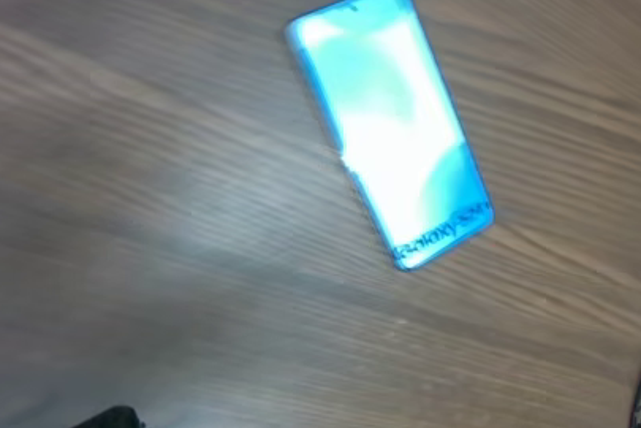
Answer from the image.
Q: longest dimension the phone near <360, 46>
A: Somewhere around 6.1 inches.
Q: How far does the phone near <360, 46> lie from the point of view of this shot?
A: I'd estimate 11.5 inches.
